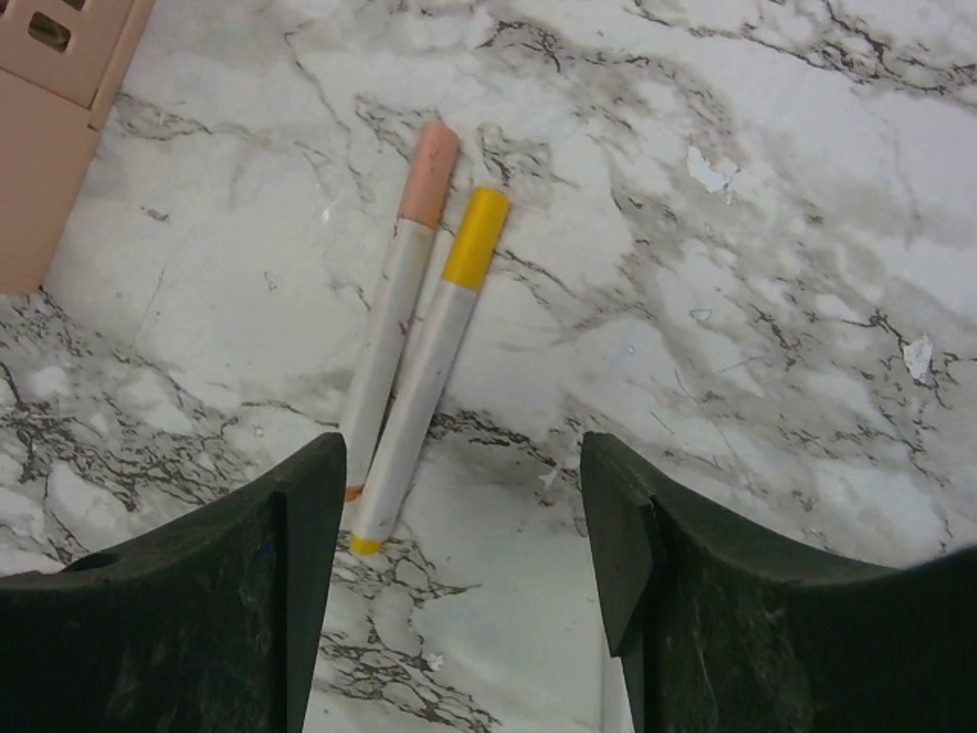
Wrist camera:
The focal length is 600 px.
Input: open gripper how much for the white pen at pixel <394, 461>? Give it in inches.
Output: Roughly 0.5 inches.
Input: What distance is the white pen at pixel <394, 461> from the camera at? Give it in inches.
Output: Roughly 7.7 inches.
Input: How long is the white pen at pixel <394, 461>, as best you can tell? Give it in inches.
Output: Roughly 4.8 inches.
